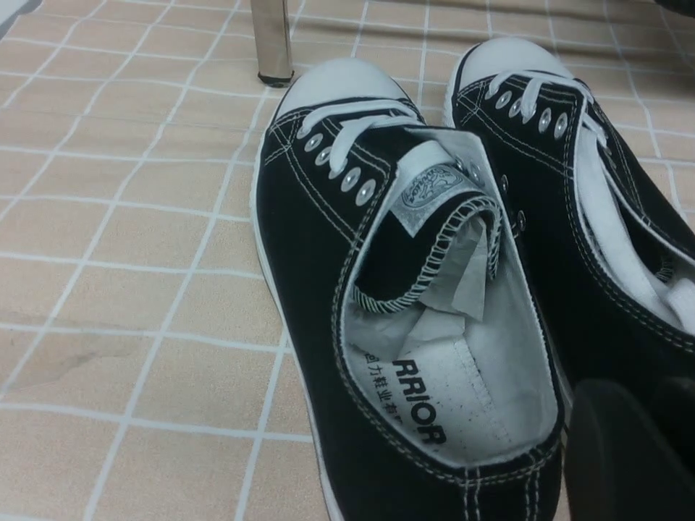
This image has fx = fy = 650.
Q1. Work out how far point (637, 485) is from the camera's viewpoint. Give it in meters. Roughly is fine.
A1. About 0.08 meters.

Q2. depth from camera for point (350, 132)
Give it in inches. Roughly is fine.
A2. The camera is 10 inches from point (350, 132).

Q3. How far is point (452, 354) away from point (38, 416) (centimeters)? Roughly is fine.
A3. The distance is about 15 centimeters.

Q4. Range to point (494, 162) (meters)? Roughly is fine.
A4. 0.28 meters.

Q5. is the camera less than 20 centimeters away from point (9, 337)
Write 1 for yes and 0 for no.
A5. 0

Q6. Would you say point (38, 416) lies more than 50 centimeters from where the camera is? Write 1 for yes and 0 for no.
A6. 0

